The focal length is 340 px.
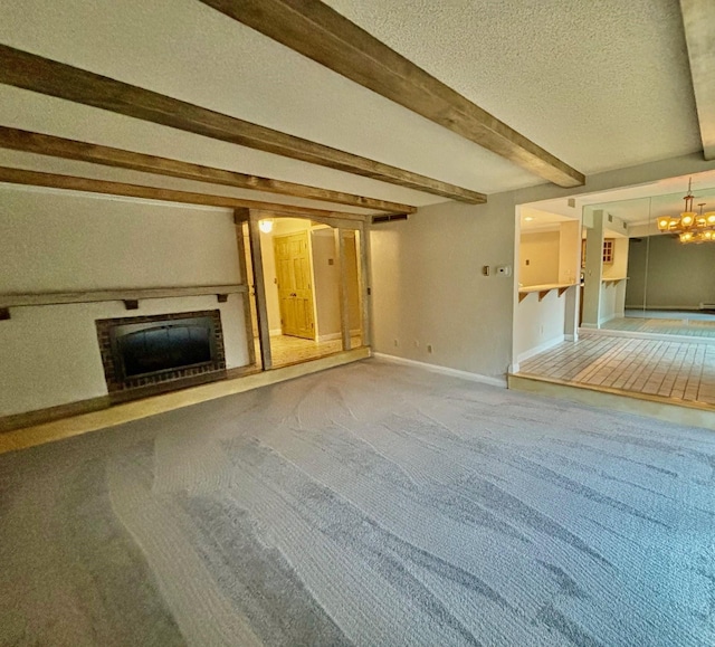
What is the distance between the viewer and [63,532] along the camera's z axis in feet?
6.95

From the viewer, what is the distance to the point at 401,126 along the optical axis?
89.5 inches

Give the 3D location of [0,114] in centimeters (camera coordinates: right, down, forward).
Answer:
(-207, -121, 196)

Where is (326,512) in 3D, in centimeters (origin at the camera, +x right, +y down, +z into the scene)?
(-20, 124, 222)

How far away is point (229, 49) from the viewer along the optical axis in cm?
145

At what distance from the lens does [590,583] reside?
164cm

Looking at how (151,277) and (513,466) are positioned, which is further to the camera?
(151,277)

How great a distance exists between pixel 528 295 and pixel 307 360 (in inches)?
140

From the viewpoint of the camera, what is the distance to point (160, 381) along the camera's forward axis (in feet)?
14.4

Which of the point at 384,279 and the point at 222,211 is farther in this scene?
the point at 384,279

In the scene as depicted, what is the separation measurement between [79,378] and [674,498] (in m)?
5.48

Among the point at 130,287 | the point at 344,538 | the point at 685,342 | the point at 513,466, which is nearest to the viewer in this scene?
the point at 344,538

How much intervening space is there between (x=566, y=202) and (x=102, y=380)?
6.48 m

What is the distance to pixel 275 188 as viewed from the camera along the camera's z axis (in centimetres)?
357

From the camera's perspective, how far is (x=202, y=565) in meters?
1.83

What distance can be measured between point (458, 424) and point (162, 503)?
262cm

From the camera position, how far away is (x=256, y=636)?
1.46 metres

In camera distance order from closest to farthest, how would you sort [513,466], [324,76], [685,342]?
[324,76], [513,466], [685,342]

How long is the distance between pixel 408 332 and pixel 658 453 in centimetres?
351

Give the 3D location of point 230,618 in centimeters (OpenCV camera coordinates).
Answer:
(-58, 134, 154)

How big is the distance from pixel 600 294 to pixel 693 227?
165cm

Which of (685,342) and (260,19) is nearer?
(260,19)

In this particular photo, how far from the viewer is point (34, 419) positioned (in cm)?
337
